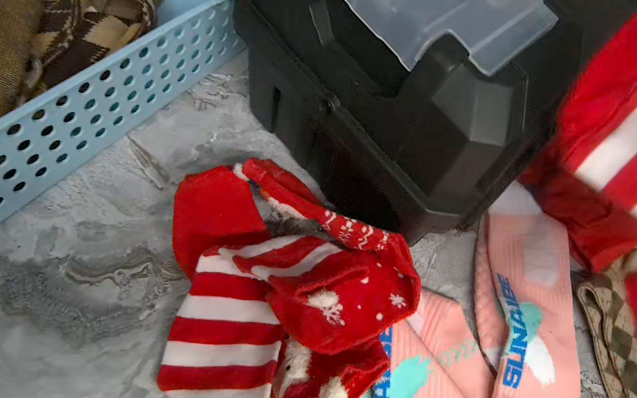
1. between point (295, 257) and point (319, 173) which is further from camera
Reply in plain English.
Point (319, 173) is the farther one.
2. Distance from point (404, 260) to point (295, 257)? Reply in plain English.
It's about 74 mm.
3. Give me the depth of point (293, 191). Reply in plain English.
It's about 321 mm away.
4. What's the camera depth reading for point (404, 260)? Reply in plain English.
Roughly 288 mm.
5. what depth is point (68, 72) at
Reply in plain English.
Close to 336 mm.
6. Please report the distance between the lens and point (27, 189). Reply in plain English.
About 314 mm.
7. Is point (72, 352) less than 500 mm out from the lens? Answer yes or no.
Yes.
